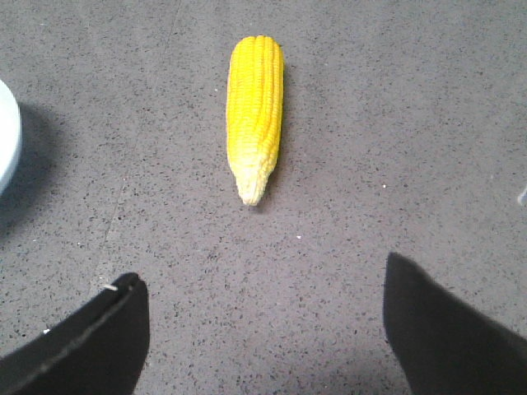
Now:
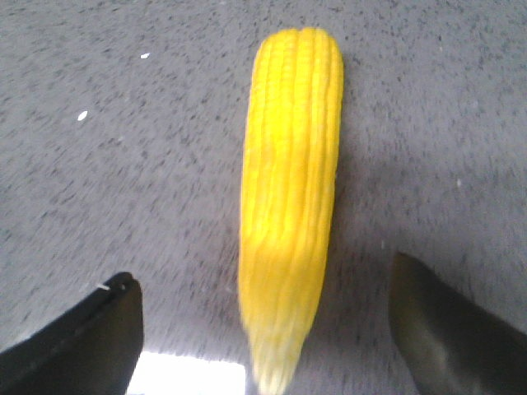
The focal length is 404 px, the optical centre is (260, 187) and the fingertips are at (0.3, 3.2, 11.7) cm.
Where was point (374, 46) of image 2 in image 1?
[303, 60]
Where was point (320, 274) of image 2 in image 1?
[276, 137]
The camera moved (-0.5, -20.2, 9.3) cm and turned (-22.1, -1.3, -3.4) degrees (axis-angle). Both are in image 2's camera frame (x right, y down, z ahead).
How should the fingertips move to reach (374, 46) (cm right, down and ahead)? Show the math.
Match in image 1: (303, 60)
Lens distortion: small
Corrected for the turn = (303, 60) rotated by (22.1, 1.3, 3.4) degrees = (338, -143)
Disparity in y = -143 - 46 = -189 px
Pixels from centre = -143 - 187 = -330 px
Depth = (focal length * move down - pixels from centre * move ahead) / disparity = (404 * (-20.2) - (-330) * 9.3) / (-189) = (-8160.8 - (-3069)) / (-189) = -5091.8 / (-189) = 26.9 cm
Right of the camera = (x - centre x) * depth / focal length = (374 - 260) * 26.9 / 404 = 7.6 cm
Down from the camera = (y - centre y) * depth / focal length = (46 - 187) * 26.9 / 404 = -9.4 cm
From the fingertips = (right, down, depth) - fingertips = (7.6, -9.4, 26.9) - (0.3, 3.2, 11.7) = (7.3, -12.6, 15.2) cm
Between the fingers? no
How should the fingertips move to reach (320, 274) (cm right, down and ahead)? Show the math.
Match in image 1: (276, 137)
Lens distortion: small
Corrected for the turn = (276, 137) rotated by (22.1, 1.3, 3.4) degrees = (297, -37)
Disparity in y = -37 - 274 = -311 px
Pixels from centre = -37 - 187 = -224 px
Depth = (focal length * move down - pixels from centre * move ahead) / disparity = (404 * (-20.2) - (-224) * 9.3) / (-311) = (-8160.8 - (-2083.2)) / (-311) = -6077.6 / (-311) = 19.5 cm
Right of the camera = (x - centre x) * depth / focal length = (320 - 260) * 19.5 / 404 = 2.9 cm
Down from the camera = (y - centre y) * depth / focal length = (274 - 187) * 19.5 / 404 = 4.2 cm
From the fingertips = (right, down, depth) - fingertips = (2.9, 4.2, 19.5) - (0.3, 3.2, 11.7) = (2.6, 1.0, 7.8) cm
Between the fingers? no
